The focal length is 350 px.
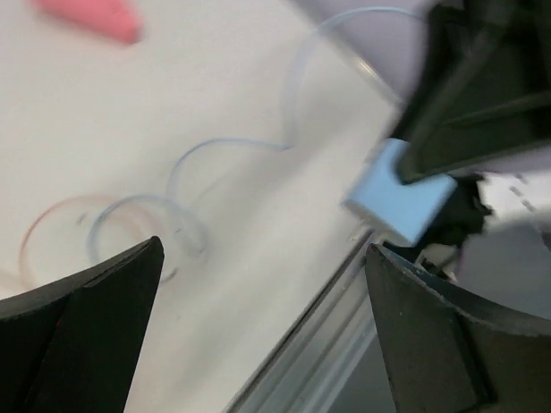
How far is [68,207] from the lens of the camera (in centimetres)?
41.1

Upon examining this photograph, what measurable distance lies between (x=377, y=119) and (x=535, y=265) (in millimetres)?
415

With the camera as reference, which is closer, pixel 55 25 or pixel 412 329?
pixel 412 329

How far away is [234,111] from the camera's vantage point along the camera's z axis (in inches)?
21.43

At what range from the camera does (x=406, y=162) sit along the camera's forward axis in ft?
0.565

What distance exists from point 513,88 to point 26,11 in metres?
0.594

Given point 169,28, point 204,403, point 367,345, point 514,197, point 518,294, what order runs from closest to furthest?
point 204,403 → point 514,197 → point 367,345 → point 169,28 → point 518,294

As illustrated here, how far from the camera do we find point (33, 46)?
466 mm

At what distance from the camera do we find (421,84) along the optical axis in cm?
20.8

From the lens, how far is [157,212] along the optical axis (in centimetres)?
44.6

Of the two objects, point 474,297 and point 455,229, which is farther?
point 455,229

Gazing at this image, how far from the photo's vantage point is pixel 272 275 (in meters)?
0.470

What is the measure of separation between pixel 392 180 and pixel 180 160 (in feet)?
1.189

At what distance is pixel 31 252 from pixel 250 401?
29.8 cm

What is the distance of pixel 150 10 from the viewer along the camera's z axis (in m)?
0.558

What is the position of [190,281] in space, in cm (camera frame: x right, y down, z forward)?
(-10.4, 9.2, 43.1)

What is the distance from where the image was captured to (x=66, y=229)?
40.2 centimetres

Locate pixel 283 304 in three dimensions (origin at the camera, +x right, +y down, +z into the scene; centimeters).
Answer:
(1.1, 12.9, 46.2)

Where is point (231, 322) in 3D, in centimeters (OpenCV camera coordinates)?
(-5.5, 14.3, 43.0)

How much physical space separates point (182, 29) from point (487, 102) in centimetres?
52.9

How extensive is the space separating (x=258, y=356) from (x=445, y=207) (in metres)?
0.302

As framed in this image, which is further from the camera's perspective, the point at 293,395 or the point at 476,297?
the point at 293,395

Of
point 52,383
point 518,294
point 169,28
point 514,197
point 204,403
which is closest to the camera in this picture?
point 52,383
